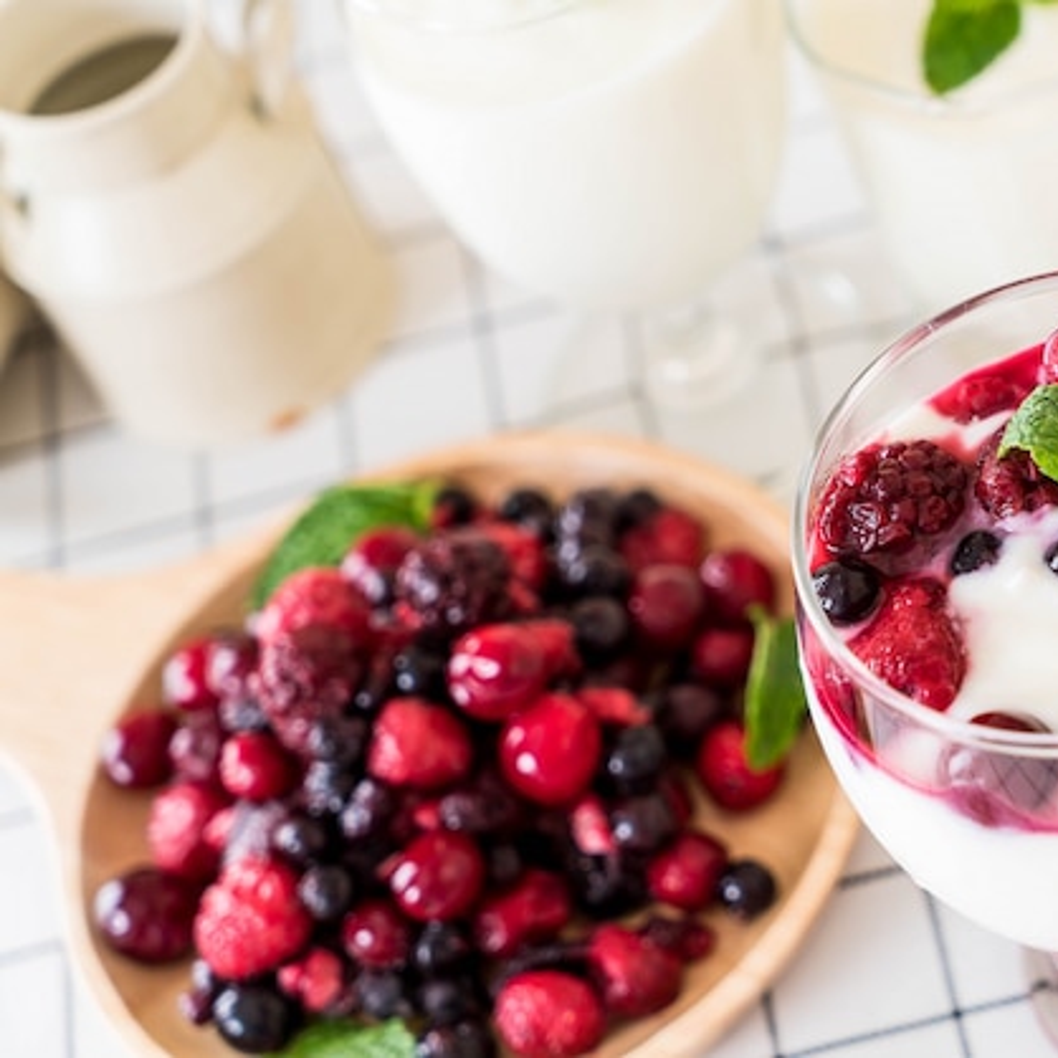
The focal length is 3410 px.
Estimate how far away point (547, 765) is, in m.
0.562
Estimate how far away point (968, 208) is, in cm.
59.5
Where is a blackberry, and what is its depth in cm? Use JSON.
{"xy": [892, 497], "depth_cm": 45.9}
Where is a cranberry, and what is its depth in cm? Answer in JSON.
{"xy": [550, 750], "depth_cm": 56.2}
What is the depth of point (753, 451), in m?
0.646
